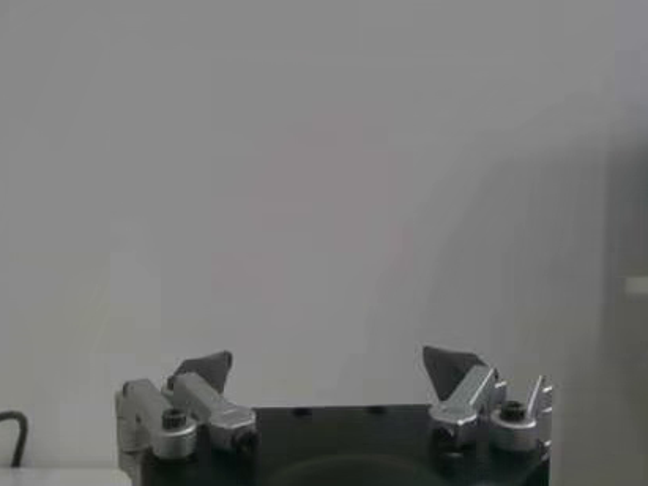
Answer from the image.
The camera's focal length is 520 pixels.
(1) Tell me if the surface at (x=541, y=21) is farther away than the surface at (x=38, y=291). Return JSON.
Solution: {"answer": true}
(2) Measure the straight-line distance from the surface at (x=273, y=37) to the surface at (x=32, y=130). Report lengths in centimetres. Return JSON.
Solution: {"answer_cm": 26.1}
(3) Tell me the distance from the camera to the surface at (x=10, y=448). Report lengths in centimetres. Return JSON.
Solution: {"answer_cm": 49.0}
(4) How far back from the lens is the surface at (x=32, y=130)? Report lengths in centimetres. Return JSON.
Solution: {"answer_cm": 50.8}
(5) Where along the depth axis is the surface at (x=210, y=157), counting from the camera? Report lengths in centimetres. Return JSON.
Solution: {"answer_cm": 53.3}
(6) Less than 30 cm between the lens and the surface at (x=216, y=294)? Return JSON.
Solution: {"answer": false}
